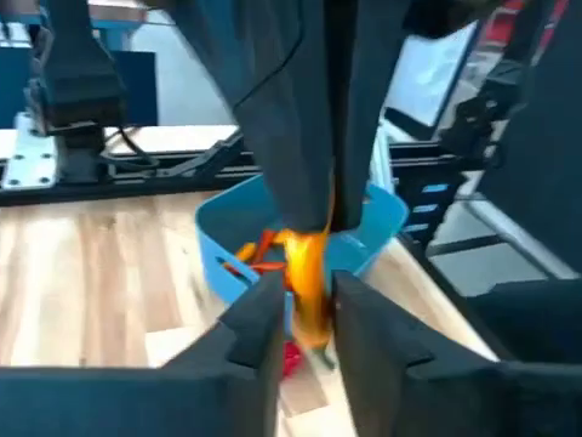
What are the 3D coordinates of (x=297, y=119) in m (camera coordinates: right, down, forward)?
(0.001, -0.021, 0.083)

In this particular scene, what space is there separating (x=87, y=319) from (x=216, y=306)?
11.3 centimetres

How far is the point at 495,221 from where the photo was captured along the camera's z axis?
207.3 cm

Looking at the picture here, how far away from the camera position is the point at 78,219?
1.409 feet

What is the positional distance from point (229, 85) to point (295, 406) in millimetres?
283

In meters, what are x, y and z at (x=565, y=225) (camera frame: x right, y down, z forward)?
(1.241, 0.031, 1.815)

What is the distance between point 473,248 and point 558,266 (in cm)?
36.5

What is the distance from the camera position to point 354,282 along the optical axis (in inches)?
3.78

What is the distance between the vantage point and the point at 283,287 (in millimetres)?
92

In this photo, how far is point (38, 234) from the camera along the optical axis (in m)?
0.401

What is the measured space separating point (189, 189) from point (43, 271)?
19.4 cm

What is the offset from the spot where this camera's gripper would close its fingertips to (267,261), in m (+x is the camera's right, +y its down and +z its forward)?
(-0.032, 0.026, 0.314)

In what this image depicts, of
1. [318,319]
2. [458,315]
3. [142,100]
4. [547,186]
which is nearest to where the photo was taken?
[318,319]

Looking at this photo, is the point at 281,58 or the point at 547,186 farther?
the point at 547,186

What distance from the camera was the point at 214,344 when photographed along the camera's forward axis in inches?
2.51

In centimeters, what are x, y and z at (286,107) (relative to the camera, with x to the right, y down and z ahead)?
(-0.1, -2.3, 8.3)

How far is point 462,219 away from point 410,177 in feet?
5.366

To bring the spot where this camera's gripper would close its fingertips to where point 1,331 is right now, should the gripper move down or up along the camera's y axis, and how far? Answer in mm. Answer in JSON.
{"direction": "down", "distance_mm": 74}

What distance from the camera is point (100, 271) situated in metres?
0.379

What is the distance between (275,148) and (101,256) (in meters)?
0.364

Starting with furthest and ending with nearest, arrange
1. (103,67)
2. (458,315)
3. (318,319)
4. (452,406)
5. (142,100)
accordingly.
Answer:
1. (142,100)
2. (458,315)
3. (103,67)
4. (318,319)
5. (452,406)

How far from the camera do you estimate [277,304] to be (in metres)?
0.081

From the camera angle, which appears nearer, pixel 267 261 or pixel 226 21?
pixel 226 21

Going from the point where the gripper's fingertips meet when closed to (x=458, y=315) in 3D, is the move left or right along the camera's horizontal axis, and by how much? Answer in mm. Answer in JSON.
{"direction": "right", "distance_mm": 171}

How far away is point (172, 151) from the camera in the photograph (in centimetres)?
53.9

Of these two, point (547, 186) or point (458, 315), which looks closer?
point (458, 315)

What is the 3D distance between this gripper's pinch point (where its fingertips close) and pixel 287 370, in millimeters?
241
